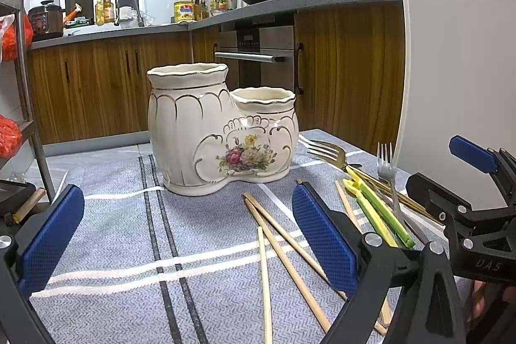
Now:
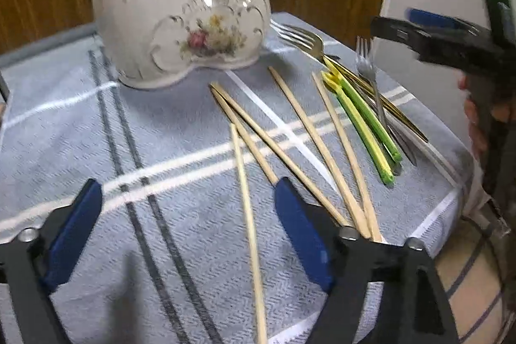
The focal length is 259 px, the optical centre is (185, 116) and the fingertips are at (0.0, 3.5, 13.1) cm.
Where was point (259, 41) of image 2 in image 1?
[288, 156]
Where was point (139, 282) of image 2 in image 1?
[161, 342]
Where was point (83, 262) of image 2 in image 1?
[112, 321]
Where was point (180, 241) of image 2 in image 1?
[203, 314]
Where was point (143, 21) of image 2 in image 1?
[190, 137]
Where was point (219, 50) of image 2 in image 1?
[253, 165]
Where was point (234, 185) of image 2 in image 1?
[256, 274]
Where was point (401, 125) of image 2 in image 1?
[417, 216]
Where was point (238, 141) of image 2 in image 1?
[263, 241]
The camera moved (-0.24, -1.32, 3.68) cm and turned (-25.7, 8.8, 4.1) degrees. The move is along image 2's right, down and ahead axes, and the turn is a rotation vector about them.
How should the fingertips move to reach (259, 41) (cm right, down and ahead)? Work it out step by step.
In image 1: (288, 156)
Lens distortion: too large to triangulate
Depth ≈ 23.9 cm
Right of the camera ≈ 7.2 cm
Down from the camera ≈ -7.4 cm
Offset = (right, down, depth) - fingertips = (7.2, -7.4, 23.9) - (0.0, 3.5, 13.1) = (7.2, -10.9, 10.8) cm
Between the fingers? no
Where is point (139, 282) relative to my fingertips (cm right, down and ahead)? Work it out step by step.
In image 1: (161, 342)
Lens distortion: too large to triangulate
Depth ≈ 11.6 cm
Right of the camera ≈ -2.5 cm
Down from the camera ≈ 8.9 cm
Offset = (right, down, depth) - fingertips = (-2.5, 8.9, 11.6) - (0.0, 3.5, 13.1) = (-2.5, 5.4, -1.5) cm
Between the fingers? no
